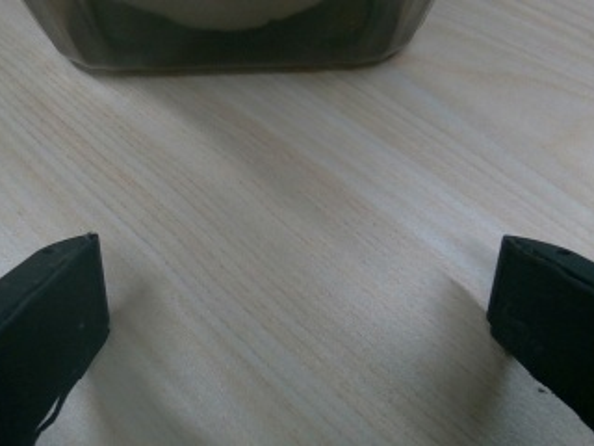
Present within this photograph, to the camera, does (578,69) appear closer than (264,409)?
No

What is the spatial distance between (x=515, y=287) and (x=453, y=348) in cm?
2.4

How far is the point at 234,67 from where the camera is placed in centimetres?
13.5

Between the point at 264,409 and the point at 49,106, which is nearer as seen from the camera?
the point at 264,409

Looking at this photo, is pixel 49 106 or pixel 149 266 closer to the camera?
pixel 149 266

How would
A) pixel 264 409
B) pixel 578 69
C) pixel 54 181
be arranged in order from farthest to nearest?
pixel 578 69, pixel 54 181, pixel 264 409

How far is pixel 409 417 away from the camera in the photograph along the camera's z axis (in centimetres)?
9.1

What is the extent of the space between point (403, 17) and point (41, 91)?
0.116m

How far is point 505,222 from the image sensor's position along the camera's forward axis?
11.7 centimetres

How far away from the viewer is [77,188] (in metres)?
0.109

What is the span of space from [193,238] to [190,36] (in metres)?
0.060

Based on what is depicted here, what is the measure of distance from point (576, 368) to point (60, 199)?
123 millimetres

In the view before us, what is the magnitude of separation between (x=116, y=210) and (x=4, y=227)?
30 millimetres

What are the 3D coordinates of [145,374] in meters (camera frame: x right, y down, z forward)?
(-0.035, 0.035, 0.090)

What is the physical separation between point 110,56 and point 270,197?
0.218ft

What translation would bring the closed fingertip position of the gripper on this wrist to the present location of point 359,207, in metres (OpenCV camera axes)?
(0.019, -0.013, 0.002)

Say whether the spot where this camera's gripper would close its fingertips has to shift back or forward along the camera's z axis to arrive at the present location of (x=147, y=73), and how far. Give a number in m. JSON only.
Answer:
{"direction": "forward", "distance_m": 0.018}

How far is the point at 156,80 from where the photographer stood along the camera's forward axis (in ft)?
0.426

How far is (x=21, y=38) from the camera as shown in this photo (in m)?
0.134

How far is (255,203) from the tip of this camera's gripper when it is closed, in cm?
1.7

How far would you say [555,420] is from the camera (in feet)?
0.309

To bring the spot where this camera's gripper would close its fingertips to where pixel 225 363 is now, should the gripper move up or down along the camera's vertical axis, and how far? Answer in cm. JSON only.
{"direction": "down", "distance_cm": 2.4}

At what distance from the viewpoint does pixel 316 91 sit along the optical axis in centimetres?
13.3

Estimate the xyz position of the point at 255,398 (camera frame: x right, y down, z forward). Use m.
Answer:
(-0.010, 0.039, 0.090)

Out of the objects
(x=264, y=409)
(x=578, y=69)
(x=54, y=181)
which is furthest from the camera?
(x=578, y=69)

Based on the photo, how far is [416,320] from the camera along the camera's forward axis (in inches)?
4.00

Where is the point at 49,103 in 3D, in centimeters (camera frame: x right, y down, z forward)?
(-7.9, -3.8, 12.2)
